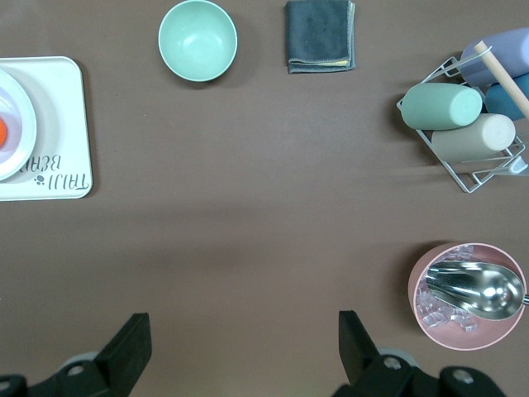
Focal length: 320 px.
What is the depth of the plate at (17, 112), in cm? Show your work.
True size ≈ 16.1 cm
Edge pixels: (18, 83), (18, 170)
Size in the image = 170 − 83 = 87 px
Distance = focal length × true size / size in the image = 320 × 16.1 / 87 = 59.2 cm
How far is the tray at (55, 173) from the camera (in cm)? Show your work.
True size ≈ 26.7 cm
Edge pixels: (41, 57), (46, 199)
Size in the image = √((46 − 41)² + (199 − 57)²) = 142 px
Distance = focal length × true size / size in the image = 320 × 26.7 / 142 = 60.2 cm
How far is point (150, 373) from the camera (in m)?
0.674
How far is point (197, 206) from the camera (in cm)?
62.9
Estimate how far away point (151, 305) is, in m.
0.655
